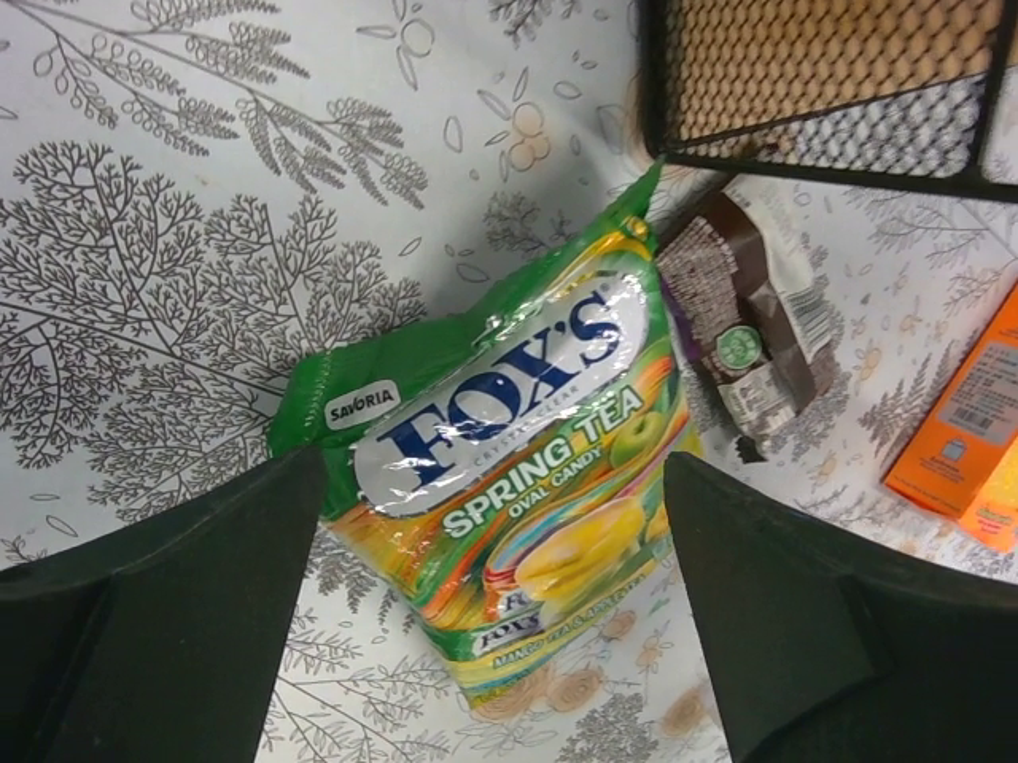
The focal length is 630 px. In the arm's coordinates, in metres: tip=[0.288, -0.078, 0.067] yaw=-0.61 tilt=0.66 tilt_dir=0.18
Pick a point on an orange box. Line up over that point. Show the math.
Orange box: at (956, 469)
Going straight down, the gripper lands at: (445, 417)
Offset right in the image ≈ 0.286 m
Offset up in the image ≈ -0.094 m
Image right, in the arm's axes = (cos(yaw), sin(yaw)) = (cos(-0.61), sin(-0.61)) = (0.820, -0.573)
Image up, in the arm's axes = (-sin(yaw), cos(yaw)) = (0.573, 0.820)
Move = offset right × image right + offset up × image up = 0.286 × (0.820, -0.573) + (-0.094) × (0.573, 0.820) = (0.181, -0.241) m
Goal = tip + move = (0.288, -0.078) + (0.181, -0.241) = (0.469, -0.319) m
Length of the move = √(0.181² + (-0.241)²) = 0.301 m
Lined up before moving (within 0.02 m)? 0.301 ≥ 0.02, so no
